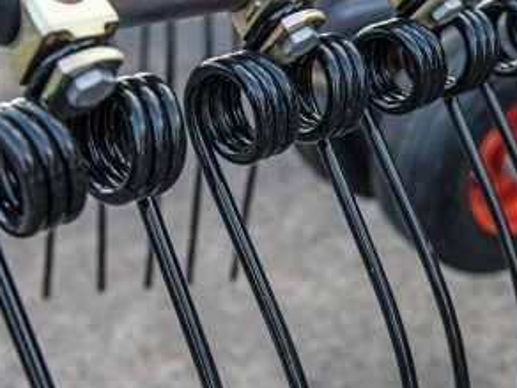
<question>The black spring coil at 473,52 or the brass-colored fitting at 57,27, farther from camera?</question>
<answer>the black spring coil</answer>
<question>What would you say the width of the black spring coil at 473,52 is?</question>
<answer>53 millimetres</answer>
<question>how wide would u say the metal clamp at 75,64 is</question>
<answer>58 millimetres</answer>
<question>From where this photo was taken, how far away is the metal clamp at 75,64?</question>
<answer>669 millimetres</answer>
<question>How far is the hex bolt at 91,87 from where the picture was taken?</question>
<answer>674 millimetres</answer>
